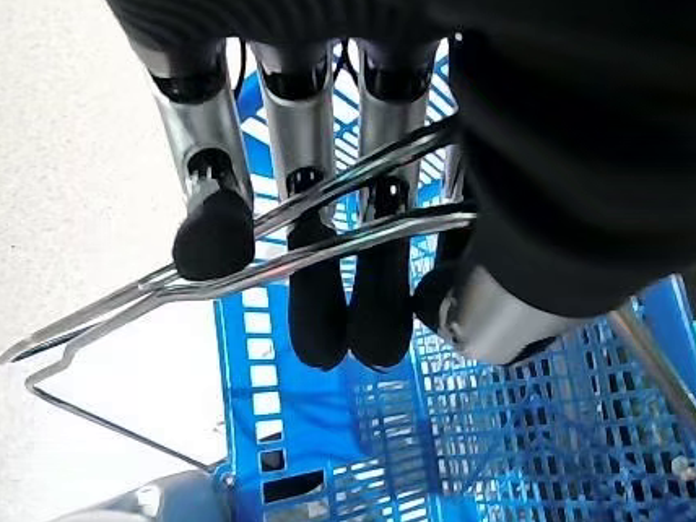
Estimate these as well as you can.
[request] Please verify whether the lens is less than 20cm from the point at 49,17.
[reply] no
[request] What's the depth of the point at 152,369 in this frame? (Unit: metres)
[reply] 0.428m
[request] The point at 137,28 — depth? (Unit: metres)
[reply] 0.081m
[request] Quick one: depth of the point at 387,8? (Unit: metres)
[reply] 0.070m
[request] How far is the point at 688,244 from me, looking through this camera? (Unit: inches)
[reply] 2.6in
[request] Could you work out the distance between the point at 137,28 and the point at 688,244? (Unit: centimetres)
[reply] 8.2cm
